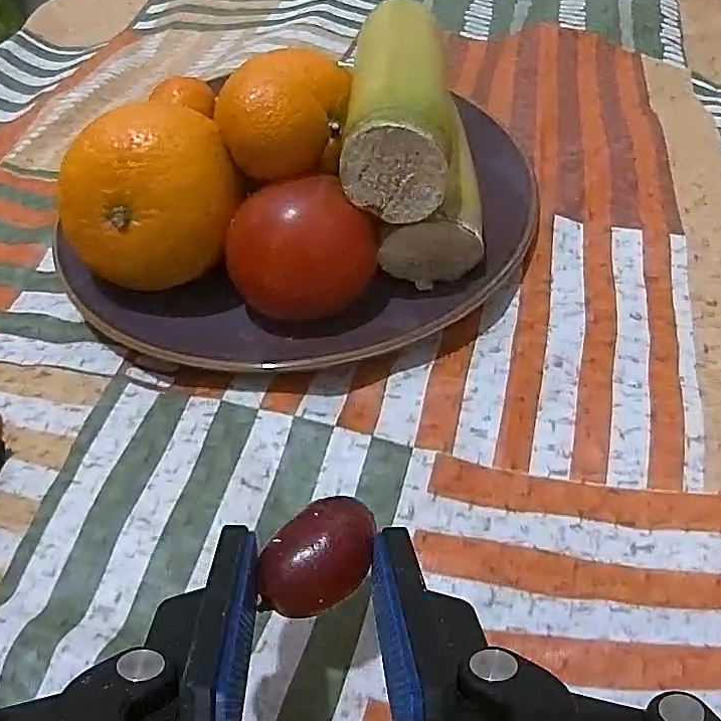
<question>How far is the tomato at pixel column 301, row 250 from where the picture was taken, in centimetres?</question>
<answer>18.2 centimetres</answer>
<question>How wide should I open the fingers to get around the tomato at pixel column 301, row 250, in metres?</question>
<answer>0.048 metres</answer>
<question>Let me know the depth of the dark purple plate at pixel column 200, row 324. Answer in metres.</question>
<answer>0.213 metres</answer>
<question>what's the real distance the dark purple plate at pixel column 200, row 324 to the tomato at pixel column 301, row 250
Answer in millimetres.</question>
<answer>50 millimetres</answer>
